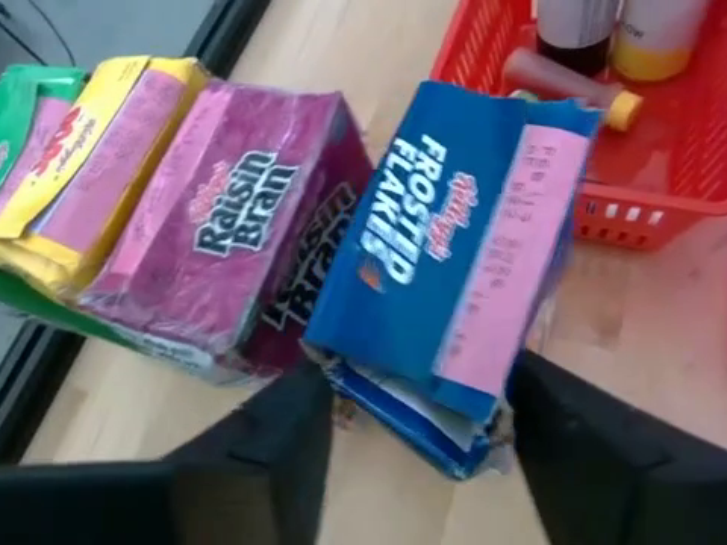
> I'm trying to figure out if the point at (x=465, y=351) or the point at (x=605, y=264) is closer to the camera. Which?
The point at (x=465, y=351)
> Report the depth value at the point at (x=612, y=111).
About 21.6 cm
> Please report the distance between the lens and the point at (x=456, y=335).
About 7.9 cm
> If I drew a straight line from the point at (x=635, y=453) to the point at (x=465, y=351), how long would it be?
About 2.7 cm
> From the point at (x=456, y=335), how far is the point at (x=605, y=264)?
About 15.0 cm
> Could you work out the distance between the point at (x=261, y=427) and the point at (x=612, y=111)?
About 21.5 cm
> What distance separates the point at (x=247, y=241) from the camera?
About 10.9 cm
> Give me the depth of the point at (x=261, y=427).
About 6.9 cm
